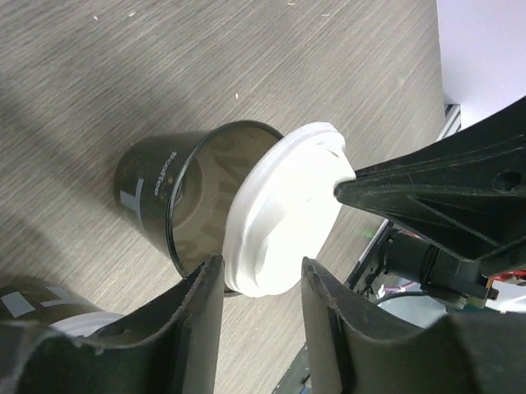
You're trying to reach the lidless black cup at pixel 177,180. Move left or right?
left

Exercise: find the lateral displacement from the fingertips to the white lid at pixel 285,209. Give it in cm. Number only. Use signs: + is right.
+1

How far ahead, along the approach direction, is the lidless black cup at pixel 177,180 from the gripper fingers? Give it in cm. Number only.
3

